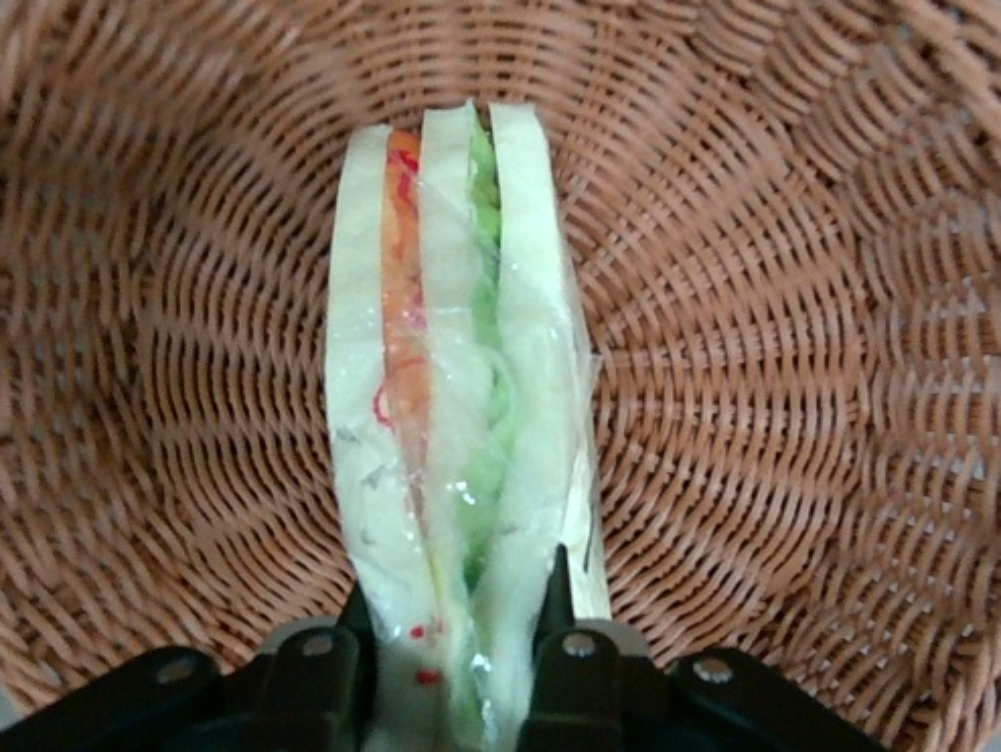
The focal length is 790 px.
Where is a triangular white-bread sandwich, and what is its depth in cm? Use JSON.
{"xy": [458, 357], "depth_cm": 14.4}
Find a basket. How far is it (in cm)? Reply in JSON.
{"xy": [837, 246], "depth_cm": 21.2}
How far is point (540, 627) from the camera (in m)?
0.127
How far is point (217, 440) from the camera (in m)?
0.235
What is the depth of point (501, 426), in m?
0.143
